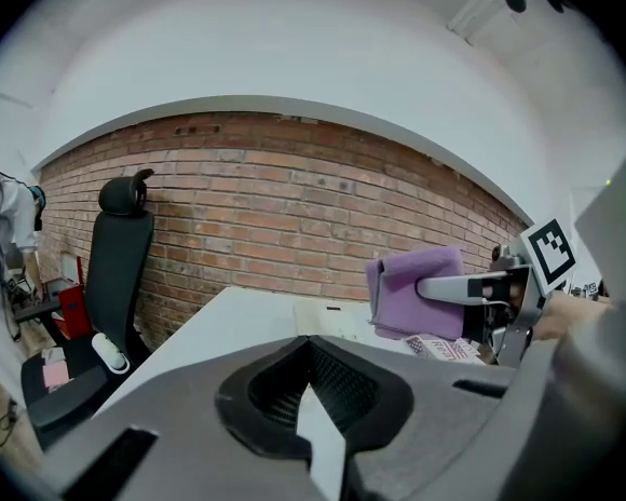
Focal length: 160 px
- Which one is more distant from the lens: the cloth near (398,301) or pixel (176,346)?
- Pixel (176,346).
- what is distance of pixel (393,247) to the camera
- 25.8 inches.
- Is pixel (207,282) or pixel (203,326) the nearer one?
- Pixel (203,326).
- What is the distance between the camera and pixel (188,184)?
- 20.8 inches.
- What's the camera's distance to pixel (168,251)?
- 21.5 inches.
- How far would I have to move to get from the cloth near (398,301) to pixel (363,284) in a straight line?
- 19.1 inches.
